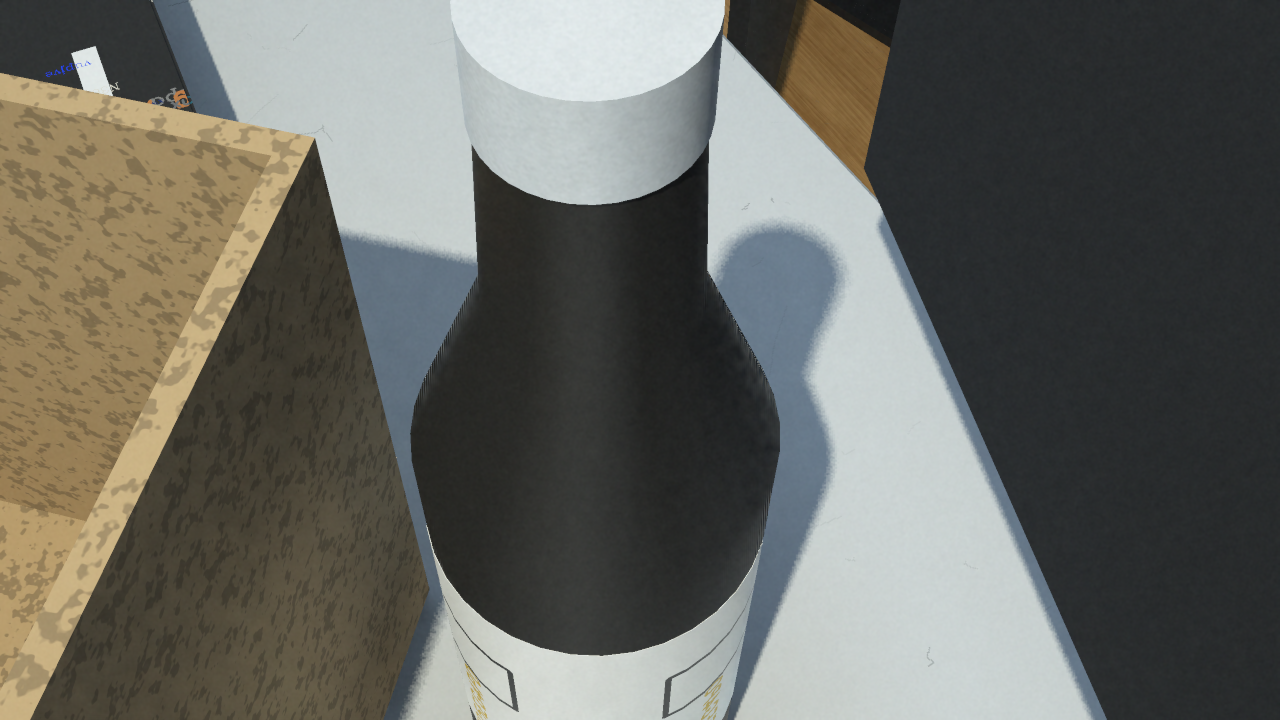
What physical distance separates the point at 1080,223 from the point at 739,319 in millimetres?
186

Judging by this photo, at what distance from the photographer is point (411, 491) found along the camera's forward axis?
0.387 metres

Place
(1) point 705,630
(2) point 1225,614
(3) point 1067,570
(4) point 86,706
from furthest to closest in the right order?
(3) point 1067,570 > (1) point 705,630 > (2) point 1225,614 > (4) point 86,706

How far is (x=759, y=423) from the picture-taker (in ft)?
0.745

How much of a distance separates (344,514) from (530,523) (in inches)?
3.21

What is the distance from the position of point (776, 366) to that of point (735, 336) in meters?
0.193

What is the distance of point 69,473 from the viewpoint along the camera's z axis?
352 millimetres

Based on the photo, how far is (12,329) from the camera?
0.296 meters

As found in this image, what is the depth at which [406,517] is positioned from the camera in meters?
0.332

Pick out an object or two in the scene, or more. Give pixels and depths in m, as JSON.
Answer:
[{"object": "bottle", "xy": [594, 376], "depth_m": 0.196}]

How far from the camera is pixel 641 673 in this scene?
0.251 meters

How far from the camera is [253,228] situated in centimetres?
21.8

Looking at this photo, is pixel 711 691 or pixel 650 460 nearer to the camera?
pixel 650 460

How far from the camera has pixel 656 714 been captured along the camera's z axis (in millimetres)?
272

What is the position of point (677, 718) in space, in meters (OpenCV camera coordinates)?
(0.007, 0.068, 0.280)

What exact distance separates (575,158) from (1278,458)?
10.5cm

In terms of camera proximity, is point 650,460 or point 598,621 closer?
point 650,460

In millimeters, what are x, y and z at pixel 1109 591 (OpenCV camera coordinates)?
(82, 40, 255)
